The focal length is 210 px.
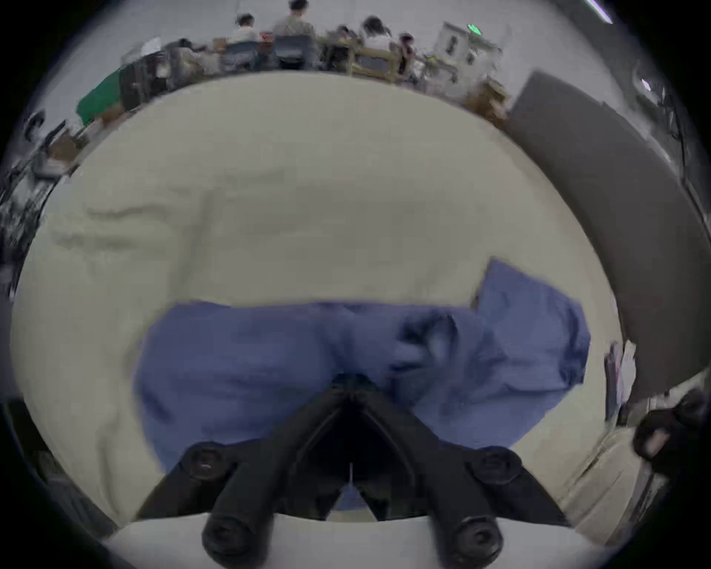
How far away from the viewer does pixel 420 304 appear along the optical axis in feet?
0.54

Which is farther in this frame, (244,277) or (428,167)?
(428,167)

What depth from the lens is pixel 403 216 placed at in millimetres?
205

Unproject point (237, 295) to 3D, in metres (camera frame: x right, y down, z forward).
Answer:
(-0.086, 0.007, 0.138)

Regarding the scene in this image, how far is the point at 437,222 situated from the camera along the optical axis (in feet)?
0.70

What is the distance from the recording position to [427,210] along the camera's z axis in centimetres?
21.9

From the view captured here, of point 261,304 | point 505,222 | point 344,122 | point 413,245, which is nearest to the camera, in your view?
point 261,304

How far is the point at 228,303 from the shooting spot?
13.6 cm

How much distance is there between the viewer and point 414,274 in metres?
0.17

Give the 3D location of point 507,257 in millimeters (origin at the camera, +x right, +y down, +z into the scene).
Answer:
(188, -34, 215)

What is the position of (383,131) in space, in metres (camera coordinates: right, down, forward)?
(0.048, -0.267, 0.301)

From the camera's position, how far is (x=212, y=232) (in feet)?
0.51

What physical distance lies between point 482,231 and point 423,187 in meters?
0.09

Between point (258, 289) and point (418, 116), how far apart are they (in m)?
0.55

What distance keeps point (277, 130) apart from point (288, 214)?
19.5 centimetres

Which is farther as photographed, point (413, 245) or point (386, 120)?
point (386, 120)

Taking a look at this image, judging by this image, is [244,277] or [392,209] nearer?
[244,277]

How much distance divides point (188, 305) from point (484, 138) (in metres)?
0.78

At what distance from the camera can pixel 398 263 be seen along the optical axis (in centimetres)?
17.6

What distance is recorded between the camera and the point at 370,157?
247mm

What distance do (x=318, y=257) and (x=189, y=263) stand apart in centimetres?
11.1

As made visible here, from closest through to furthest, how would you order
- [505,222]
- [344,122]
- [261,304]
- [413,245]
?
1. [261,304]
2. [413,245]
3. [505,222]
4. [344,122]

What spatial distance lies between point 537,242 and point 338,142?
0.35 metres
